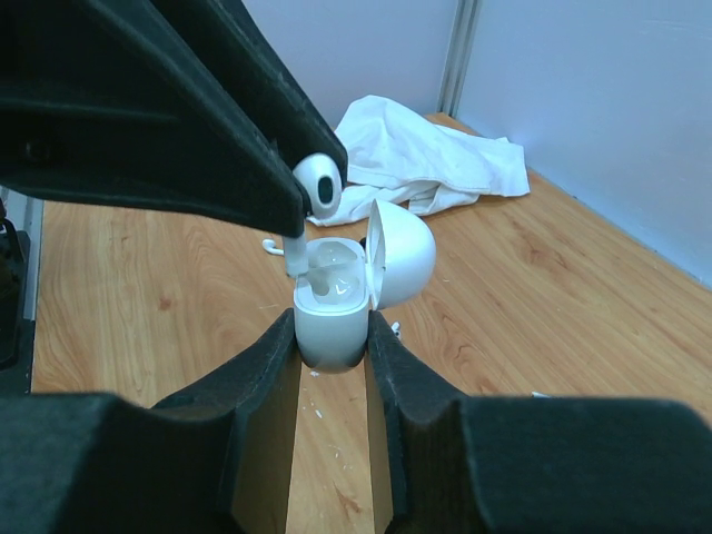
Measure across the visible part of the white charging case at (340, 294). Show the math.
Physical size ≈ 4.7 cm
Edges: (298, 342), (411, 213)
Size in pixels = √((411 - 298)² + (342 - 213)²) = 171 px
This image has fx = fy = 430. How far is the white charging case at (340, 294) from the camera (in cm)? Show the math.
Distance from the camera = focal length · physical size / size in pixels = 430 · 4.7 / 171 = 11.8 cm
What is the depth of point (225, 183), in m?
0.100
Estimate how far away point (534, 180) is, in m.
0.692
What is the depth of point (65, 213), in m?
0.539
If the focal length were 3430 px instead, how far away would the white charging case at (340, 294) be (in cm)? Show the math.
Distance from the camera = focal length · physical size / size in pixels = 3430 · 4.7 / 171 = 94.3 cm
